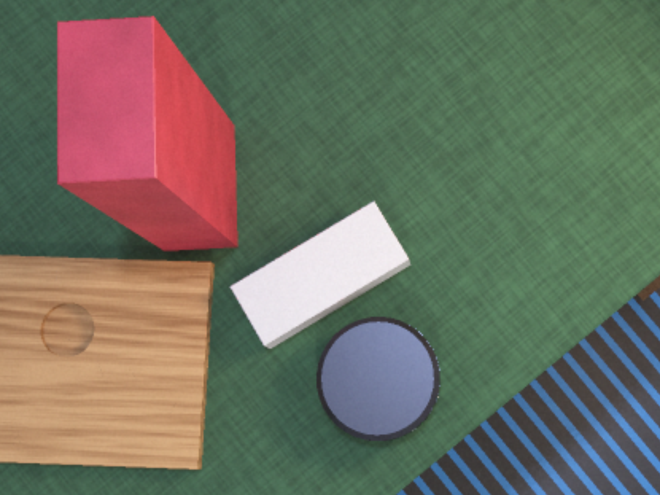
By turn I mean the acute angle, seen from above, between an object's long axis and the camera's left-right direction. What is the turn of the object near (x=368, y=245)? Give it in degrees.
30 deg.
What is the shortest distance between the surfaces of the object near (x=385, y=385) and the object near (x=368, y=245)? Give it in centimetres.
1.7 cm.
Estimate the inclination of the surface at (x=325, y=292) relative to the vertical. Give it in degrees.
90 deg.
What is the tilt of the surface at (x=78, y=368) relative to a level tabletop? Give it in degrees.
0 deg.
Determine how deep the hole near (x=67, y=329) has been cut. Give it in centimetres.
0.7 cm.
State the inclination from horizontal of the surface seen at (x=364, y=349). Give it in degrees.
0 deg.
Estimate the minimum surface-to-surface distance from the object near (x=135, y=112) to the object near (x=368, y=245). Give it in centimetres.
2.8 cm.
